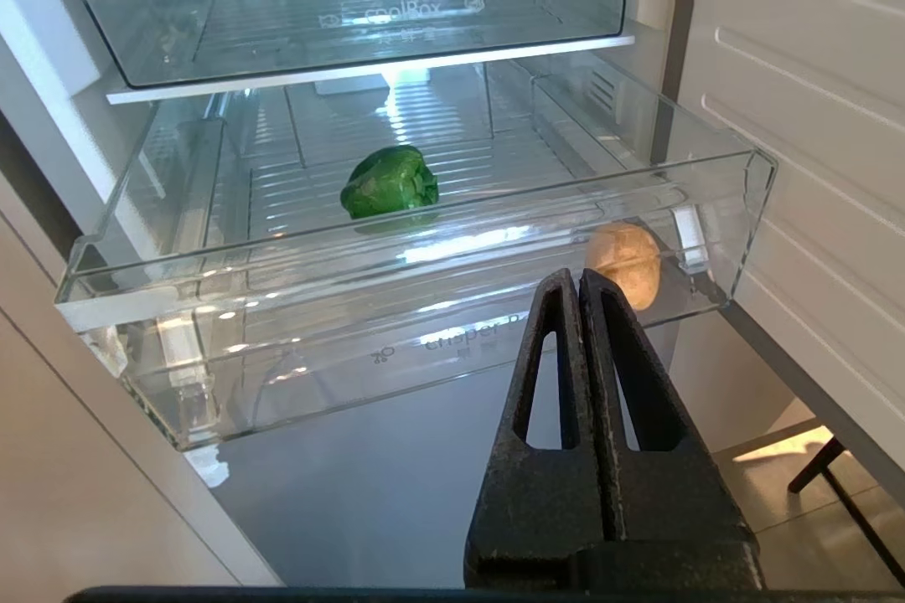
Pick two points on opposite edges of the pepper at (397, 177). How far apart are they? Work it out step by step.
Real span ≈ 8.5 cm
Endpoints: (342, 188), (431, 171)
Span in the image = √((431 - 342)² + (188 - 171)²) = 91 px
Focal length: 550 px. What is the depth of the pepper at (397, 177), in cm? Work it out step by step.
Depth = focal length · real span / span in the image = 550 · 8.5 / 91 = 51.4 cm
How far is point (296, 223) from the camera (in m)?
0.57
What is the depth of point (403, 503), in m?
0.78
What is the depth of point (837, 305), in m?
0.40
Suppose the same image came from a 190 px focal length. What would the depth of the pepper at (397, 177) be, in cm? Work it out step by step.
Depth = focal length · real span / span in the image = 190 · 8.5 / 91 = 17.7 cm
